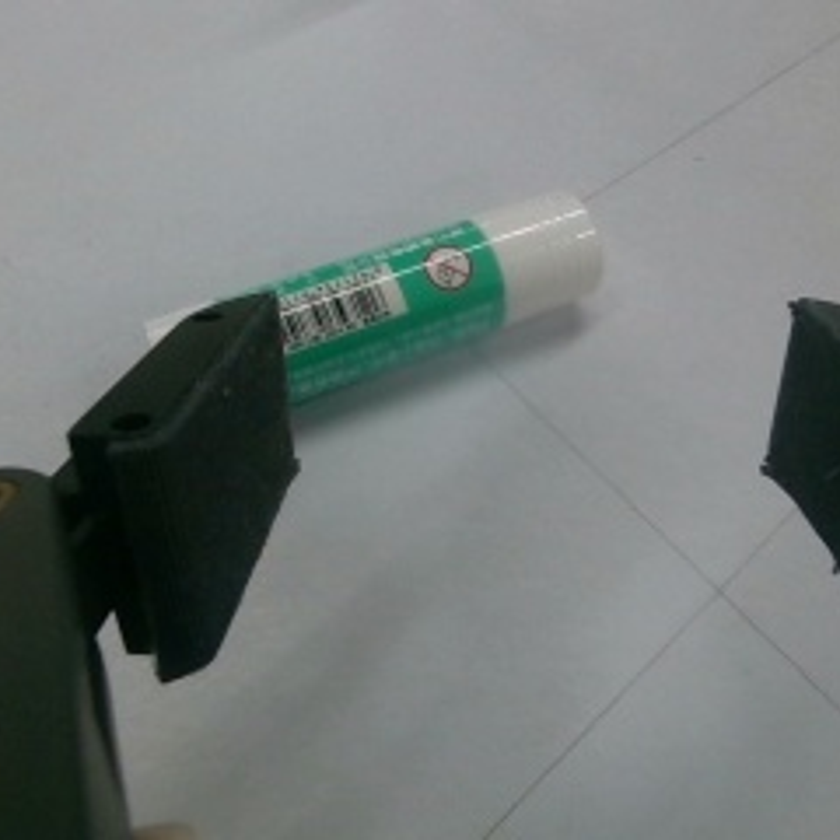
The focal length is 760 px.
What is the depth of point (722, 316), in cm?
18.8
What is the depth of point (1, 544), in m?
0.069
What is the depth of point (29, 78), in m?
0.205
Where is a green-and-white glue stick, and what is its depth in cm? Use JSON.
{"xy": [418, 295], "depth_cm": 15.5}
